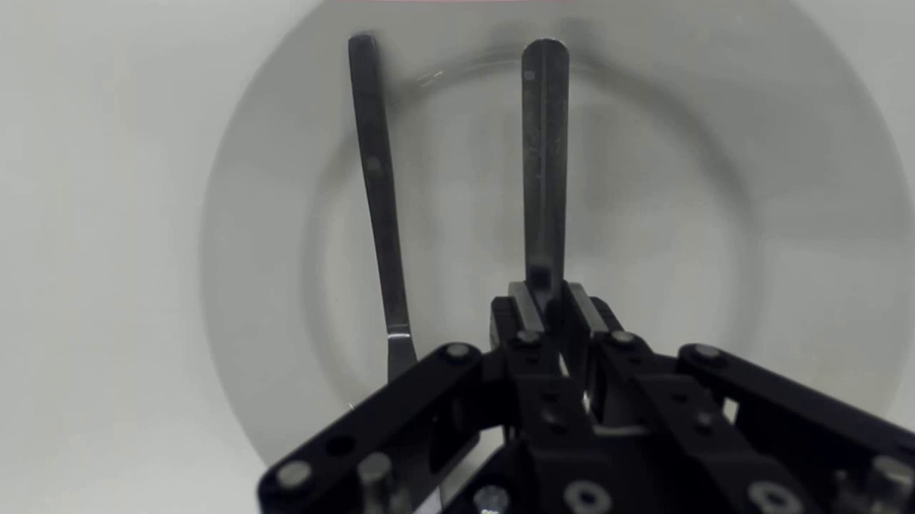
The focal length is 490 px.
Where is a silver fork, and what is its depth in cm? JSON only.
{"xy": [545, 157], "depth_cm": 16.3}
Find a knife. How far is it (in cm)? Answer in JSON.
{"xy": [379, 185], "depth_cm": 18.5}
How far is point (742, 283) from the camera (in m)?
0.18
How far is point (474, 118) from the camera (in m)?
0.19
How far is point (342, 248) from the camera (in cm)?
20.9
